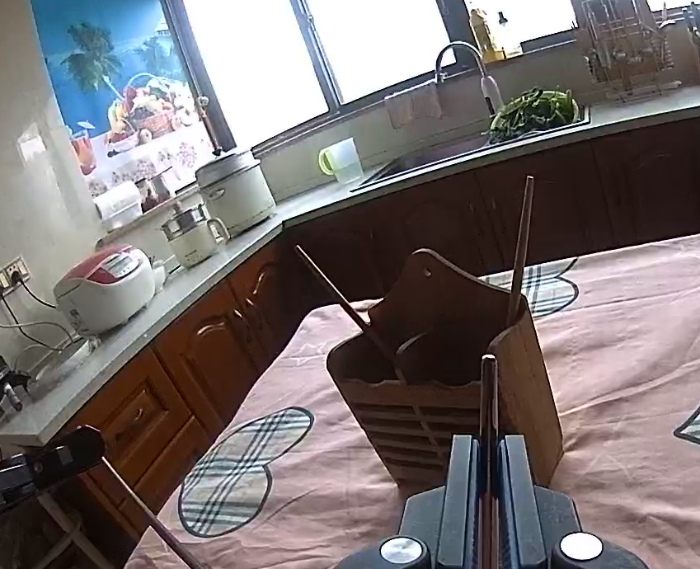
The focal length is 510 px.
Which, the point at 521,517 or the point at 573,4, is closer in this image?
the point at 521,517

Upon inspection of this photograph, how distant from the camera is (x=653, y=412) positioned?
35.1cm

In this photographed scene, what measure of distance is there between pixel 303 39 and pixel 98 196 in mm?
1172

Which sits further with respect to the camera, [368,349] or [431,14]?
[431,14]

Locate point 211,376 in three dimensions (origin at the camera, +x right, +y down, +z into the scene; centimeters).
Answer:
(-40.6, 25.2, 141.0)

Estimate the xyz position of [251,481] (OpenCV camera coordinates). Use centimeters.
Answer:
(-11.5, 20.7, 51.7)

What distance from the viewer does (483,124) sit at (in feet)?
6.067

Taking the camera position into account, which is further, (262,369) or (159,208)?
(159,208)

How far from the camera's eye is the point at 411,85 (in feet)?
6.996

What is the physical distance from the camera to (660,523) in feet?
0.845

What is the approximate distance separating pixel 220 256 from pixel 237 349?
346 mm

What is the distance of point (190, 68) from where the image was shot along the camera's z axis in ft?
8.180

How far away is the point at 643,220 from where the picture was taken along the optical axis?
127.4 centimetres

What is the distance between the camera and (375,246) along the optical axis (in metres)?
1.684

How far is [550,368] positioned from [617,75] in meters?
1.416

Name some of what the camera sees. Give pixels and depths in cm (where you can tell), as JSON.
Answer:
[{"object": "holder", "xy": [528, 404], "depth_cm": 32.4}, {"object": "sink", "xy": [471, 145]}]

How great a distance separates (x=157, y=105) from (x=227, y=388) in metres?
1.546

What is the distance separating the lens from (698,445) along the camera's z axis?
11.61 inches
